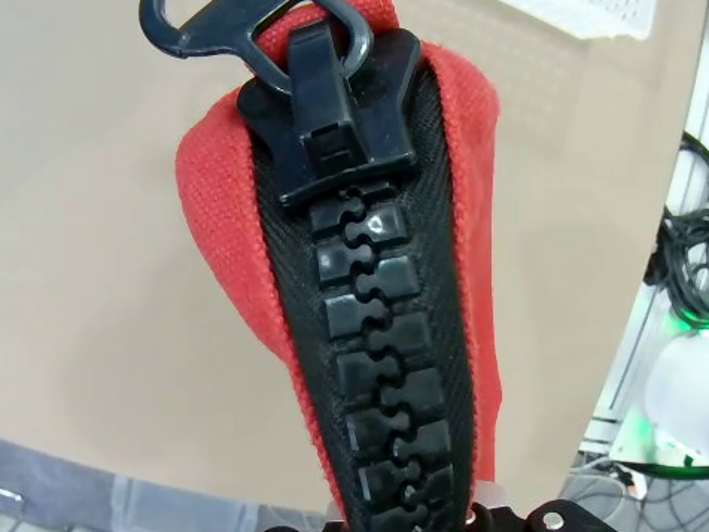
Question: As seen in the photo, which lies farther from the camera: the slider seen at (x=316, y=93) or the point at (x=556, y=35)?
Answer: The point at (x=556, y=35).

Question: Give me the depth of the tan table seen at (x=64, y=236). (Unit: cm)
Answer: Approx. 34.4 cm.

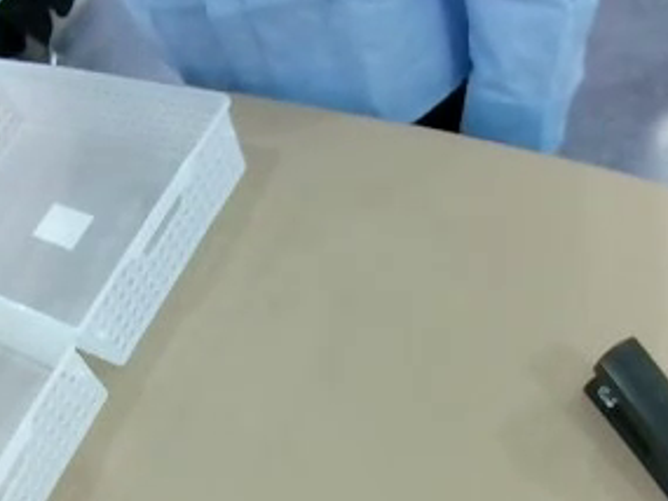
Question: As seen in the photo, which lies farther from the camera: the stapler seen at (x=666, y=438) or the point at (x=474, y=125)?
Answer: The point at (x=474, y=125).

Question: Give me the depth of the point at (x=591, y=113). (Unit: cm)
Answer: Approx. 179.3 cm.

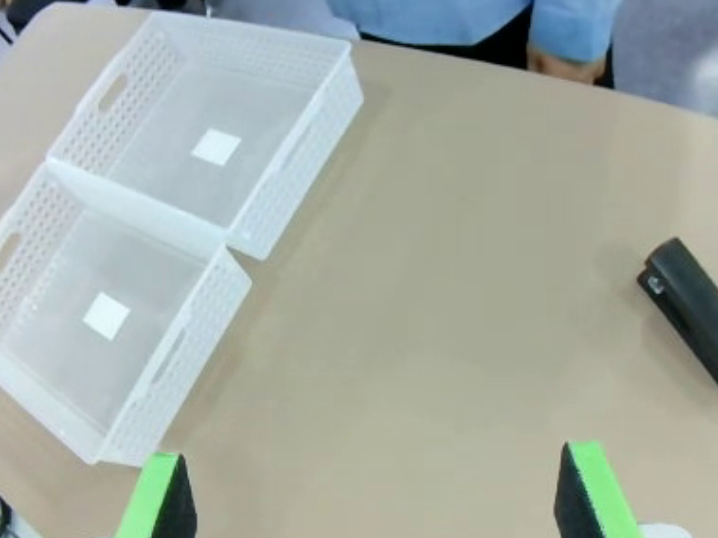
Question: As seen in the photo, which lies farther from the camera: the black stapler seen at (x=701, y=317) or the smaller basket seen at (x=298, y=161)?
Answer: The smaller basket.

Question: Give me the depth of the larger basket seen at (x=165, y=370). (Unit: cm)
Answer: Approx. 53.8 cm.

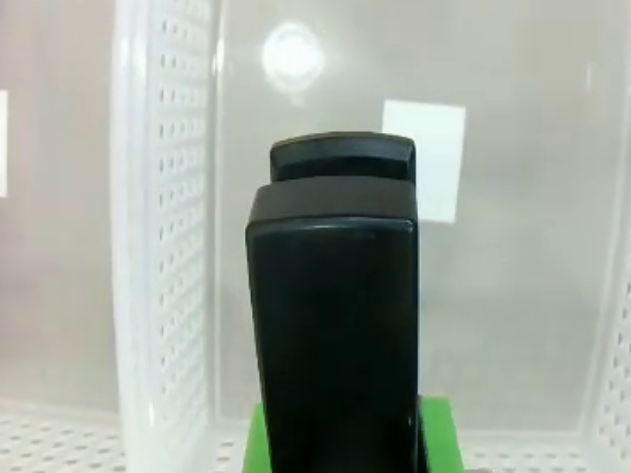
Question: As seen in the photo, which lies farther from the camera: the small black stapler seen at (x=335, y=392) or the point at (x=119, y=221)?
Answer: The point at (x=119, y=221).

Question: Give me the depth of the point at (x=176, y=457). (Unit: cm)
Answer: Approx. 25.2 cm.

